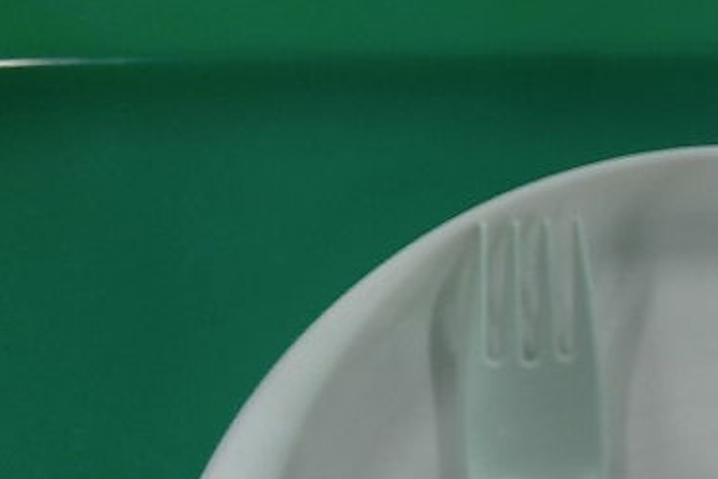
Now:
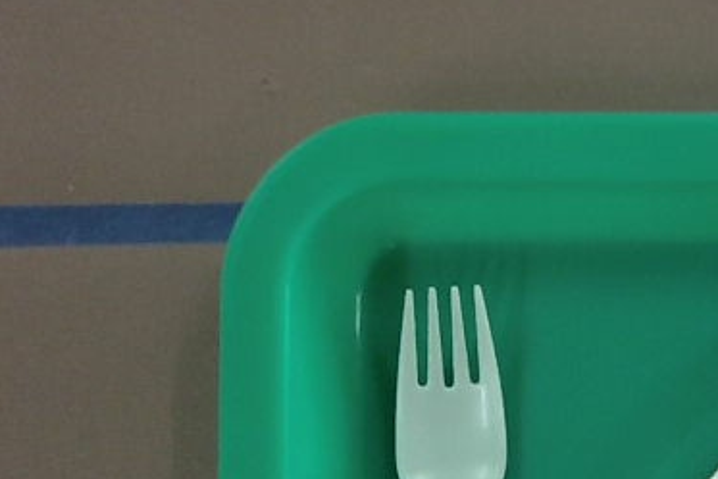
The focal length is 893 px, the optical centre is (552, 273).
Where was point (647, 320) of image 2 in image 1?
[258, 167]
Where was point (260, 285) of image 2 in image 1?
out of view
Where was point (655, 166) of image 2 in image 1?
out of view
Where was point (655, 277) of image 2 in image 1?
[268, 109]
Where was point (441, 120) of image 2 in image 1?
out of view
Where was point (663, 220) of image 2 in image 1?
[250, 20]
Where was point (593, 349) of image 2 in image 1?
[184, 208]
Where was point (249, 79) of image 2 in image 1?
out of view
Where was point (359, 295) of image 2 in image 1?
out of view
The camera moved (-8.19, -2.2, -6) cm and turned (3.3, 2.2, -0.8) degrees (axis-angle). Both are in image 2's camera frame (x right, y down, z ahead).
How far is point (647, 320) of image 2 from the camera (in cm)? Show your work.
Same point in image 1: (258, 167)
Lens distortion: small
With the camera's turn undone = (258, 167) rotated by (-3.3, -2.2, 0.8) degrees = (222, 213)
Shift in x = 222 - 647 = -425 px
Pixels from centre = 222 - 552 = -330 px
Depth = (focal length * move right - pixels from centre * move ahead) / shift = (893 * (-8.19) - (-330) * (-6)) / (-425) = (-7313.67 - 1980) / (-425) = -9293.67 / (-425) = 21.9 cm
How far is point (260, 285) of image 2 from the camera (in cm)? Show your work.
Same point in image 1: out of view, so can't triangulate
Depth ≈ 18.3 cm
